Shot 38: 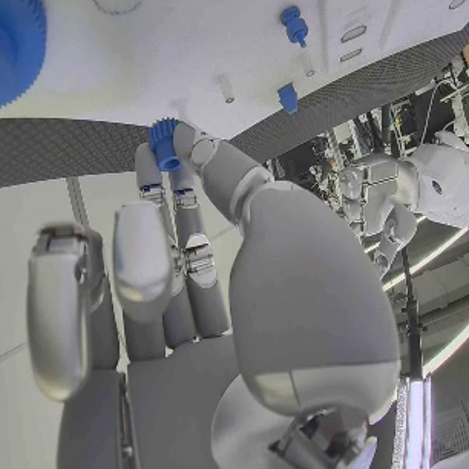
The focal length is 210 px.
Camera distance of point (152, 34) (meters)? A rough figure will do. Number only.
0.09
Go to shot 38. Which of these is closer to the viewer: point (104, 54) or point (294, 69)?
point (104, 54)
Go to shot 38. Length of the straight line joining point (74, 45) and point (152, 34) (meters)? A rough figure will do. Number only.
0.04
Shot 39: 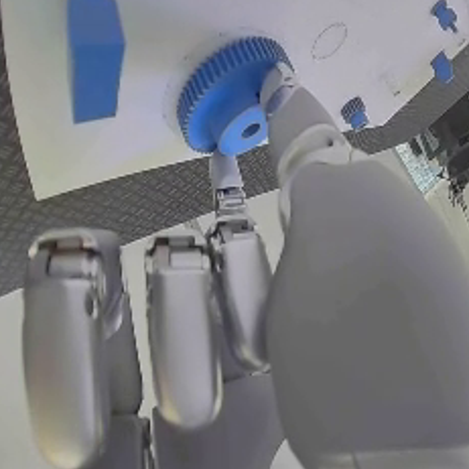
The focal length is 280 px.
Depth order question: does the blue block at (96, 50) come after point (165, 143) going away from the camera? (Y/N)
N.
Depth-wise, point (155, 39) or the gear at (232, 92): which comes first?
point (155, 39)
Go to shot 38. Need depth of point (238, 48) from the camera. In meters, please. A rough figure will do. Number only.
0.12
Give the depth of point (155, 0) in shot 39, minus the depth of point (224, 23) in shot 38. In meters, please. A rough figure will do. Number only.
-0.03
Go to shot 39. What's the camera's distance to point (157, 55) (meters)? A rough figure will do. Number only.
0.09
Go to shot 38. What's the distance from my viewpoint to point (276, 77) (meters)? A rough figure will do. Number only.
0.18
